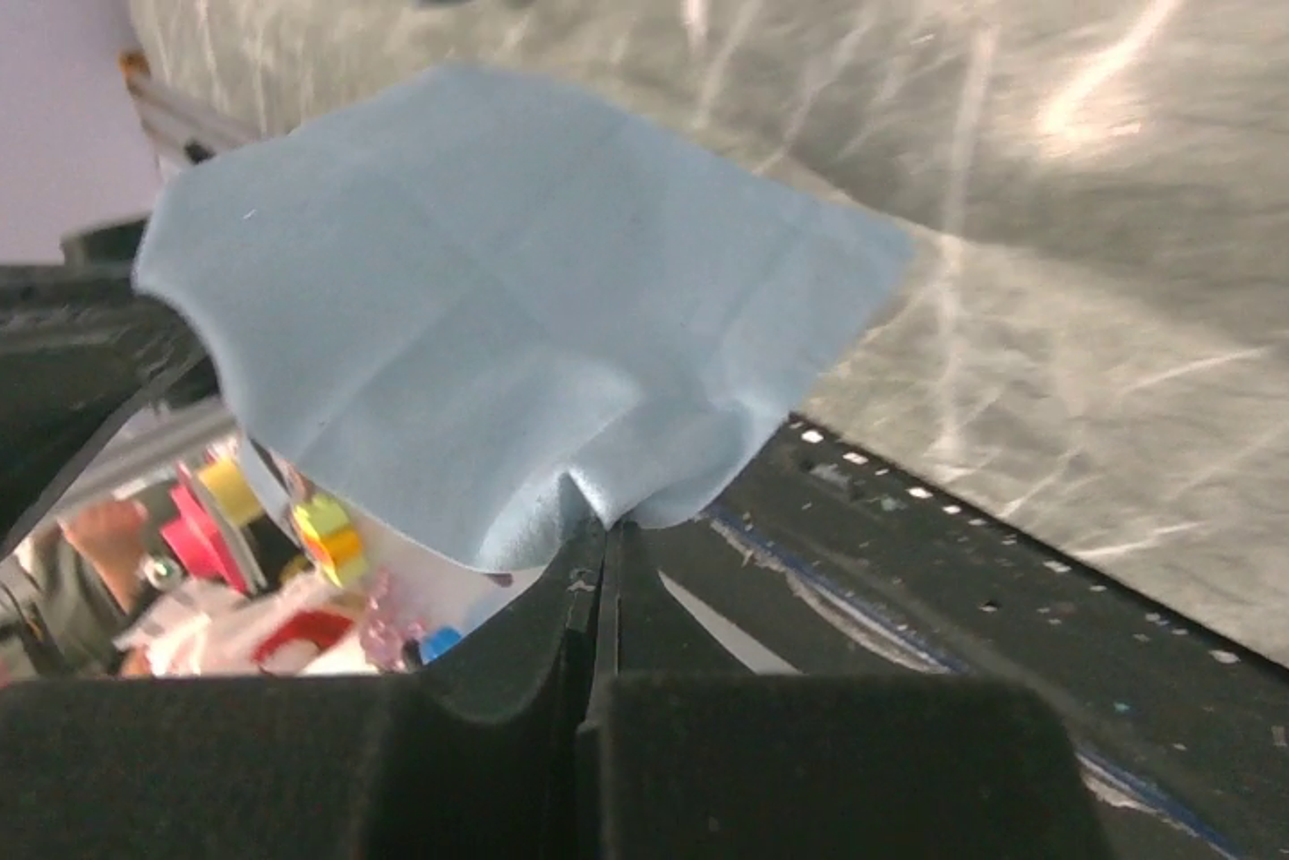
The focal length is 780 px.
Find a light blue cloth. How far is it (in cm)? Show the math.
Pixel: (520, 312)
Endpoints: (178, 181), (769, 433)
Apparent span = sqrt((769 - 178)**2 + (433 - 181)**2) = 642 px
True span ~ 12.2 cm
Distance = focal length * true span / apparent span = 780 * 12.2 / 642 = 14.8 cm
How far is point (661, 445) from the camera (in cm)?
14.3
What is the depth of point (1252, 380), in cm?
15.9
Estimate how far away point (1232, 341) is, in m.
0.158
